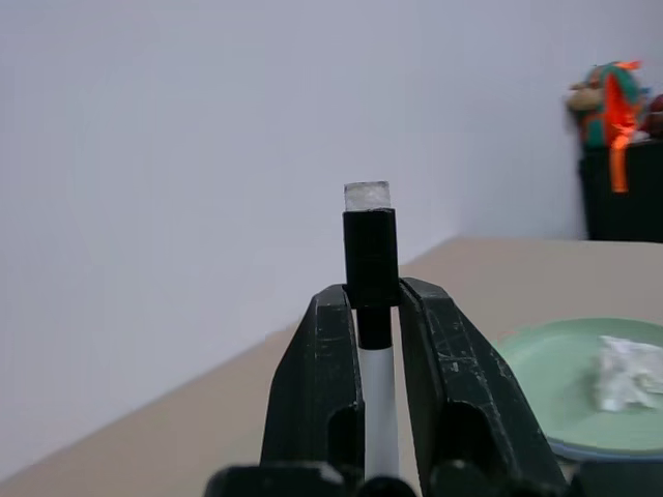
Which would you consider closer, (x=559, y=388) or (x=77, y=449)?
(x=559, y=388)

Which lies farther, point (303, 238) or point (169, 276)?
point (303, 238)

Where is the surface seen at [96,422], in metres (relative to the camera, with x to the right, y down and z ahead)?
(-0.310, 0.228, 0.534)

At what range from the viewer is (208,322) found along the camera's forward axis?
607mm

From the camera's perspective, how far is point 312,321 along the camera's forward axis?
0.080 m

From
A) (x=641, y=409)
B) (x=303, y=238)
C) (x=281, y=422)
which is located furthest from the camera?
(x=303, y=238)

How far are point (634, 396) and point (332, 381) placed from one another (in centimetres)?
38.7

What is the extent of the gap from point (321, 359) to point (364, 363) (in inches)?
1.55

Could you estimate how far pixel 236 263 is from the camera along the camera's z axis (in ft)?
2.044

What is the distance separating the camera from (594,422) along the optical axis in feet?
1.052

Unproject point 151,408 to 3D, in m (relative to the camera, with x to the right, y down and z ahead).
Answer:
(-0.239, 0.209, 0.537)

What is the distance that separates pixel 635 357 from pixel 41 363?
650mm

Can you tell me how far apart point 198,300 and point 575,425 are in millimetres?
478

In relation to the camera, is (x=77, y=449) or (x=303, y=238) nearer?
(x=77, y=449)

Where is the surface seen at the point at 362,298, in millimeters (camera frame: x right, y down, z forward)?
(7, 12, 102)

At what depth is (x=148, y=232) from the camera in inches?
21.43

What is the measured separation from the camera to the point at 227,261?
2.013 ft

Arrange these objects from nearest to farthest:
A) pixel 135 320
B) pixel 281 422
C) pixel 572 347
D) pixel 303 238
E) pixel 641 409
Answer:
pixel 281 422
pixel 641 409
pixel 572 347
pixel 135 320
pixel 303 238

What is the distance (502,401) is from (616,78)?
1389 millimetres

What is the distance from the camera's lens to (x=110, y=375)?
53.8cm

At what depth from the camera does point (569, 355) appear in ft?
1.342

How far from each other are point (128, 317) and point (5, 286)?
0.139 metres

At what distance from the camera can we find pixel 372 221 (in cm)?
10.2
